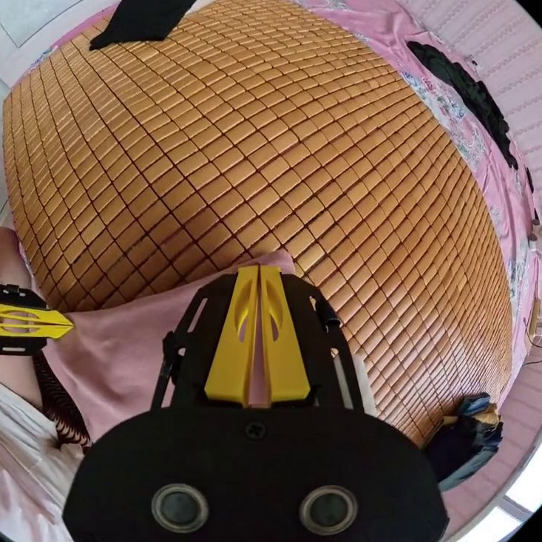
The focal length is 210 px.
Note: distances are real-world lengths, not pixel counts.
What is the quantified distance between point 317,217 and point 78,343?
439 millimetres

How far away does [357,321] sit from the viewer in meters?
0.324

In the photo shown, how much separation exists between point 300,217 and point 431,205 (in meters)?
0.323

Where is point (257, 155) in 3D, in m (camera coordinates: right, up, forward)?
(-0.018, 0.173, 0.282)

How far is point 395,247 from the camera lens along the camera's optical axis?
34.1cm

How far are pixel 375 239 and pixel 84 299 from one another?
485mm

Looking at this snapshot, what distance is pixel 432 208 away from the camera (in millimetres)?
363

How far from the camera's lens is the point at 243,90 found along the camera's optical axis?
0.276 m

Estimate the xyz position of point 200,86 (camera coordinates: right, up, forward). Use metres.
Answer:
(-0.121, 0.327, 0.265)

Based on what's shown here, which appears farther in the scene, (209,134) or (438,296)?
(438,296)

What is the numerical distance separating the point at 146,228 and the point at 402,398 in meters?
0.591

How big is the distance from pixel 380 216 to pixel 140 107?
46.6 cm

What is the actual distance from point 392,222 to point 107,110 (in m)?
0.573

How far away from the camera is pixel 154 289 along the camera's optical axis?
0.262 meters

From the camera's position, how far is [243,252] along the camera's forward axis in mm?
283

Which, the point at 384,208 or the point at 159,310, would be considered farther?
the point at 384,208

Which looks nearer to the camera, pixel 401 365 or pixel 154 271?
pixel 154 271

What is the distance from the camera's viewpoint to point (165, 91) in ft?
0.836

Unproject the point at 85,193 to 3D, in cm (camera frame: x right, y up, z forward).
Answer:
(-29.7, 12.5, 23.4)

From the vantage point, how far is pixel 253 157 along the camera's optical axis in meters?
0.282

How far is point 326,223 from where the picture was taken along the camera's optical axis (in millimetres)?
305
